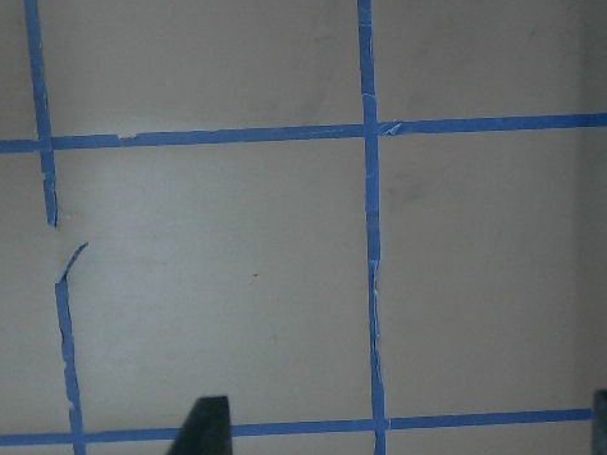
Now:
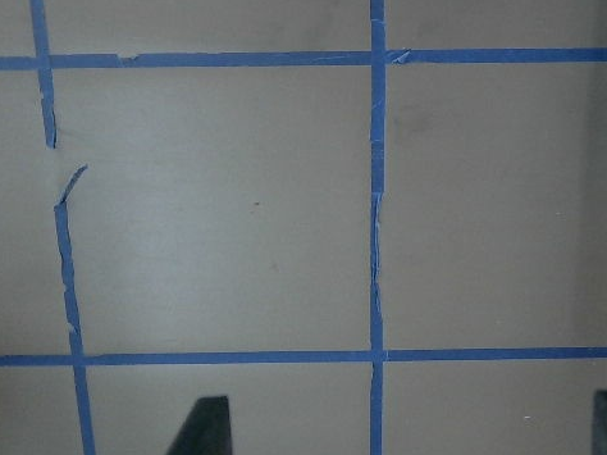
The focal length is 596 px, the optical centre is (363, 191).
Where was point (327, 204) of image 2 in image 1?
[324, 273]
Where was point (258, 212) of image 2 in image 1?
[256, 283]
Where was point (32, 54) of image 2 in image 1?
[34, 137]
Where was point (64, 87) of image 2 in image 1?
[65, 168]
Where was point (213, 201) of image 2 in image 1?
[212, 274]
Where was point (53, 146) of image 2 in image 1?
[54, 225]
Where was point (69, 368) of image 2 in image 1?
[69, 446]
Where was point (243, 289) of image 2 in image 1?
[243, 360]
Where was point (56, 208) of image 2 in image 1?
[57, 285]
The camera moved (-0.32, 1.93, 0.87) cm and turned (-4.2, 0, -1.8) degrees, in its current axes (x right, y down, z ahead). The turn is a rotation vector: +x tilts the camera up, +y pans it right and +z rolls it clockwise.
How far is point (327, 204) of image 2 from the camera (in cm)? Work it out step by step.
Same point in image 1: (324, 273)
Lens distortion: small
Corrected for the turn = (324, 273) rotated by (4.2, 0, 1.8) degrees = (322, 228)
Parallax in y = 228 - 204 = 24 px
Pixels from centre = 228 - 191 = 37 px
Depth = (focal length × move down - pixels from centre × move ahead) / parallax = (596 × 1.93 - 37 × 0.87) / 24 = (1150.28 - 32.19) / 24 = 1118.09 / 24 = 46.6 cm
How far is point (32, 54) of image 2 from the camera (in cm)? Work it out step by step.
Same point in image 1: (34, 137)
Lens distortion: small
Corrected for the turn = (34, 137) rotated by (4.2, 0, 1.8) degrees = (33, 82)
Parallax in y = 82 - 54 = 28 px
Pixels from centre = 82 - 191 = -109 px
Depth = (focal length × move down - pixels from centre × move ahead) / parallax = (596 × 1.93 - (-109) × 0.87) / 28 = (1150.28 - (-94.83)) / 28 = 1245.11 / 28 = 44.5 cm
